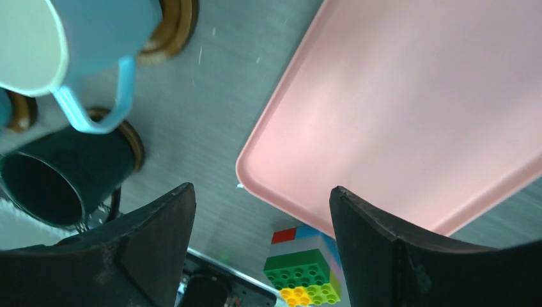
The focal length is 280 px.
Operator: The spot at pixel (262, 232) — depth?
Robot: 0.350 m
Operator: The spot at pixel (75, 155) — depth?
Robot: 0.250 m
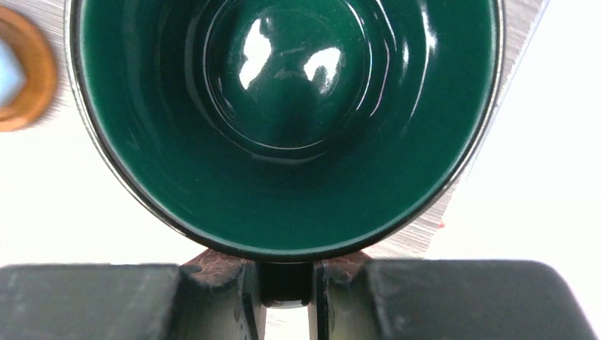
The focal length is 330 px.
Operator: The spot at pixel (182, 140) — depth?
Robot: 0.119 m
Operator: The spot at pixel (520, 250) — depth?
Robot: 0.340 m
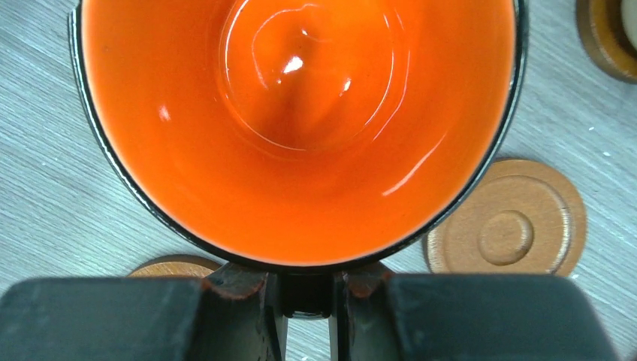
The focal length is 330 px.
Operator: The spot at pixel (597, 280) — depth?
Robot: 0.240 m
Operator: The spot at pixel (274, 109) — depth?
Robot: 0.141 m
